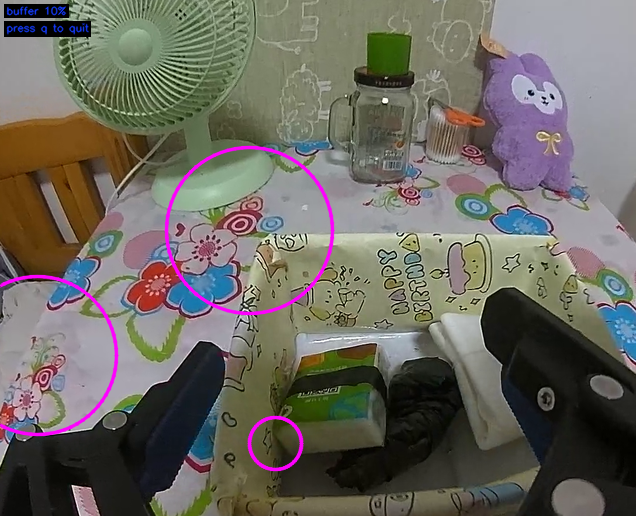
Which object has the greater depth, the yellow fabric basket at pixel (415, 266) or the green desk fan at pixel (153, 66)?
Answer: The green desk fan
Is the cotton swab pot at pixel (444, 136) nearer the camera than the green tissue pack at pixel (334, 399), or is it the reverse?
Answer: The green tissue pack
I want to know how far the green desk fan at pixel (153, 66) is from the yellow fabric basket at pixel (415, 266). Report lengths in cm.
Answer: Approximately 28 centimeters
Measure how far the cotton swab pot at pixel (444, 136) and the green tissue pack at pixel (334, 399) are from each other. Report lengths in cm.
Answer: Approximately 41 centimeters
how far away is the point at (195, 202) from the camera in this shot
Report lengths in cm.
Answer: Approximately 42 centimeters
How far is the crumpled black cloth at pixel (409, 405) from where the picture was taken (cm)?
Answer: Approximately 18 centimeters
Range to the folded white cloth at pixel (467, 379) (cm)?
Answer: Approximately 18 centimeters
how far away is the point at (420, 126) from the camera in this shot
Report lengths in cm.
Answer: Approximately 50 centimeters
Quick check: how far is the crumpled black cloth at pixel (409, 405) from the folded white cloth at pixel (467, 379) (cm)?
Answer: Approximately 4 centimeters
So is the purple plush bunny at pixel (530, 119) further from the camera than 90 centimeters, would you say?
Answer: No
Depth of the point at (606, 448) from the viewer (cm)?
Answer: Approximately 3 centimeters
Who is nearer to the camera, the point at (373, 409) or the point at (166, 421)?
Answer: The point at (166, 421)
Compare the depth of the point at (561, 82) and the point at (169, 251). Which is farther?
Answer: The point at (561, 82)
